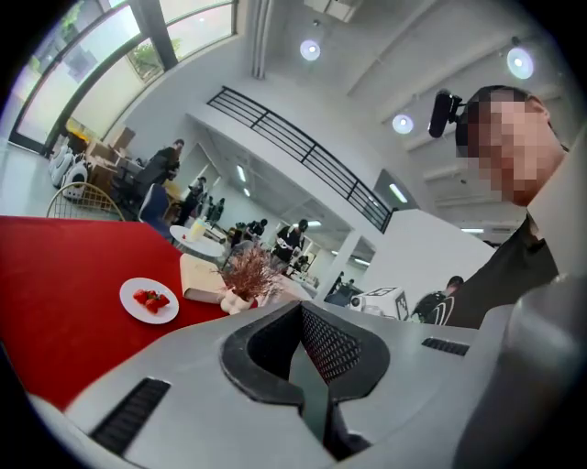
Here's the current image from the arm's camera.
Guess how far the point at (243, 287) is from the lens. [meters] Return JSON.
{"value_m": 0.406}
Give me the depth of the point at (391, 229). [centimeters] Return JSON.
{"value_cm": 353.7}
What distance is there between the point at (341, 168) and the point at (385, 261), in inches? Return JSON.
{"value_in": 105.6}
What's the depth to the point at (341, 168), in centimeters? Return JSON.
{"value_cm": 341.1}
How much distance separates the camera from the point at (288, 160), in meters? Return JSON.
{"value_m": 2.906}
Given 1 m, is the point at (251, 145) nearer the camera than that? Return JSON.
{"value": false}
